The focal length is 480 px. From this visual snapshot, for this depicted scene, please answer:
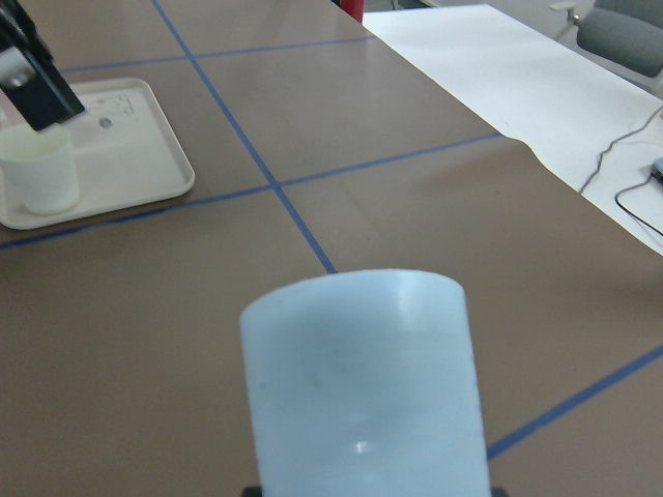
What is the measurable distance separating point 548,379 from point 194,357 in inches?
13.23

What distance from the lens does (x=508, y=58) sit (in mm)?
1277

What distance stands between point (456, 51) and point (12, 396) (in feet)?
4.073

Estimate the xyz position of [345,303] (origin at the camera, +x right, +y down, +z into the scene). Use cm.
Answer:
(0.3, 1.5, 12.5)

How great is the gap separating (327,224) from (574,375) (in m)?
0.310

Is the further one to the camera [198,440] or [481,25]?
[481,25]

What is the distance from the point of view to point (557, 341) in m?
0.495

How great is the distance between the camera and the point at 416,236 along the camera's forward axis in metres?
0.585

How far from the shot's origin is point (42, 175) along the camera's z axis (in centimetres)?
50.0

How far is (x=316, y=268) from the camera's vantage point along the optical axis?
1.742ft

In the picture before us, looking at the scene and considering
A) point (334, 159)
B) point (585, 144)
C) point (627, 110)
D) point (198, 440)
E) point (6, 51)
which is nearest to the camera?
point (6, 51)

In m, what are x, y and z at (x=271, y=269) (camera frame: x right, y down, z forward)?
(-0.066, 0.025, 0.523)

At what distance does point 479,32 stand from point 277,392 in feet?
4.904

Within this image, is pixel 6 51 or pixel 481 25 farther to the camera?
pixel 481 25

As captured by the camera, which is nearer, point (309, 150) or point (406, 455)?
point (406, 455)

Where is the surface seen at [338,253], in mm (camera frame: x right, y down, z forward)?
(6, 7, 551)

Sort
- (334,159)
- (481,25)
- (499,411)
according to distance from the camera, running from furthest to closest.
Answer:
(481,25) → (334,159) → (499,411)

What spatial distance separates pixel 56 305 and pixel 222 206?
0.210m

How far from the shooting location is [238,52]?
35.37 inches

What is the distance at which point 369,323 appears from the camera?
4.83 inches

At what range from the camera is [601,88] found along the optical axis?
1206mm

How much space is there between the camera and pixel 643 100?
1183 mm

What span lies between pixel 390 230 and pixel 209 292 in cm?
22.9
